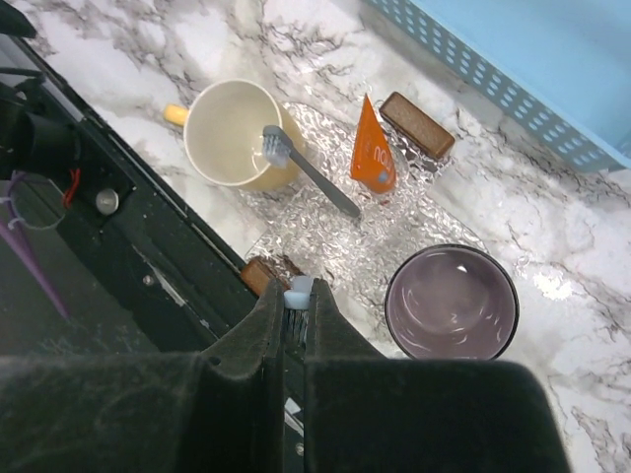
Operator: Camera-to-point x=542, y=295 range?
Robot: Point x=542, y=295 is at a depth of 33.3 centimetres.
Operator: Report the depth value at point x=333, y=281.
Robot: The range from the camera to point x=333, y=281 is 37.7 centimetres.
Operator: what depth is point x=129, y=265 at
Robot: Point x=129, y=265 has a depth from the camera of 43.1 centimetres.
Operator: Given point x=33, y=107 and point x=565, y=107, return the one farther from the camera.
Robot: Of point x=33, y=107 and point x=565, y=107, the one with the larger depth is point x=33, y=107.
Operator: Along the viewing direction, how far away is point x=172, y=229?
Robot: Looking through the camera, point x=172, y=229 is about 42.2 centimetres away.
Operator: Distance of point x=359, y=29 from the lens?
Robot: Point x=359, y=29 appears at a camera distance of 36.9 centimetres.
